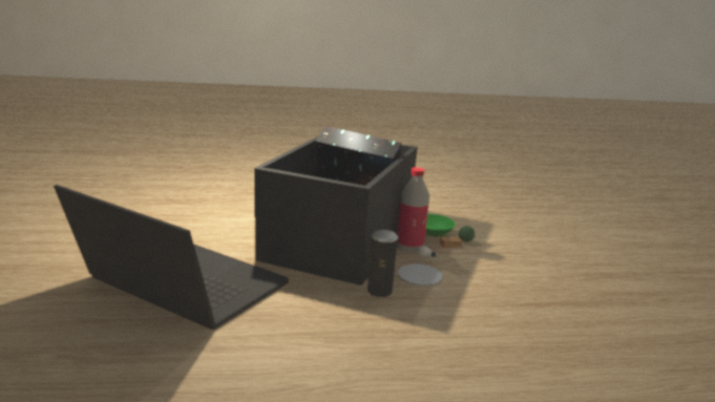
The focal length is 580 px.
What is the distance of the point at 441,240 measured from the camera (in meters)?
1.458

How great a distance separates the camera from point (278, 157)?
132.3 cm

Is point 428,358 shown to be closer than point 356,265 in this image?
Yes

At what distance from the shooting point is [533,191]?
75.68 inches

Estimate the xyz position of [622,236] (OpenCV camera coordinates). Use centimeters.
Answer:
(72.8, 9.9, 159.8)

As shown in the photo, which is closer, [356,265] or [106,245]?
[106,245]

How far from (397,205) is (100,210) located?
0.668 meters

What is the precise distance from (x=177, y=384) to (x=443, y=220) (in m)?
0.875

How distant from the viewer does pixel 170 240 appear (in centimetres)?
96.3

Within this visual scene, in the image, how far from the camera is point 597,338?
3.611 ft

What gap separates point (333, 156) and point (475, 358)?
63.0cm

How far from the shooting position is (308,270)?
1273 millimetres

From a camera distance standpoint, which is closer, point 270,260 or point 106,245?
point 106,245

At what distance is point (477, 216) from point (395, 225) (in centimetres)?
35.3

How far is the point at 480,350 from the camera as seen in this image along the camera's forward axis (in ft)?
3.408

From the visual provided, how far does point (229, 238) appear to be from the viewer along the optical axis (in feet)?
4.656

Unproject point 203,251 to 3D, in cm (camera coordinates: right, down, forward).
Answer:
(-35.2, 11.5, 131.7)

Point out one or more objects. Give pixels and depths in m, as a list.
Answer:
- can [382, 263]: 1.161 m
- coaster [420, 275]: 1.291 m
- laptop [163, 261]: 1.010 m
- bottle [413, 213]: 1.377 m
